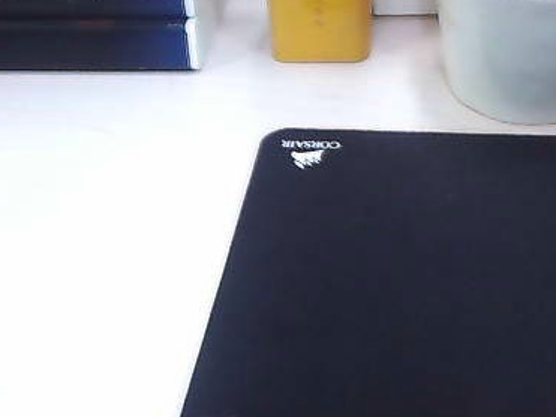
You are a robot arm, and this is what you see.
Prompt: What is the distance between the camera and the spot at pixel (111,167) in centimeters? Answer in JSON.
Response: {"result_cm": 35.7}

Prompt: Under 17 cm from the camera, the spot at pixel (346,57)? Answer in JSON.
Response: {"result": false}

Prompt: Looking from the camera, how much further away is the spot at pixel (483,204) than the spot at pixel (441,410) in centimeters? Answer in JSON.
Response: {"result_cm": 7.3}

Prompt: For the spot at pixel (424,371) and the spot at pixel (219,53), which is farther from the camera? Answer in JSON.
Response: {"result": "spot at pixel (219,53)"}

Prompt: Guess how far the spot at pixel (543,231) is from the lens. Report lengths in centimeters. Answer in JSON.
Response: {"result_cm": 28.5}

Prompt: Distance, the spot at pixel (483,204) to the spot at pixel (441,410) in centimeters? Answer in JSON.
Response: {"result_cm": 10.6}

